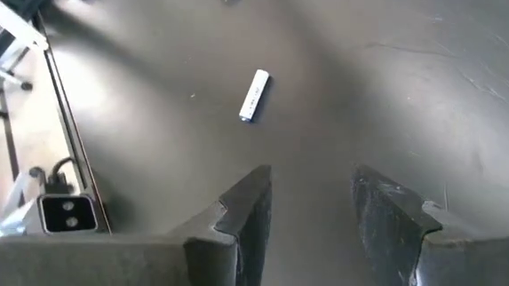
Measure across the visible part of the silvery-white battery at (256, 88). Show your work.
Actual span ≈ 4.5 cm
Edges: (243, 121), (264, 70)
Span in pixels = √((264 - 243)² + (121 - 70)²) = 55 px
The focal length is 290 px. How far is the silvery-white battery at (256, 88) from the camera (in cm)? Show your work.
Depth = focal length × actual span / span in pixels = 290 × 4.5 / 55 = 23.7 cm
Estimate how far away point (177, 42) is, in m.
0.309
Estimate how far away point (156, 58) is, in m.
0.317
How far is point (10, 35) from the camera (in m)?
0.489
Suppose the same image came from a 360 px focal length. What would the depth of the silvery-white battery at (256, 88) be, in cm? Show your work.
Depth = focal length × actual span / span in pixels = 360 × 4.5 / 55 = 29.5 cm
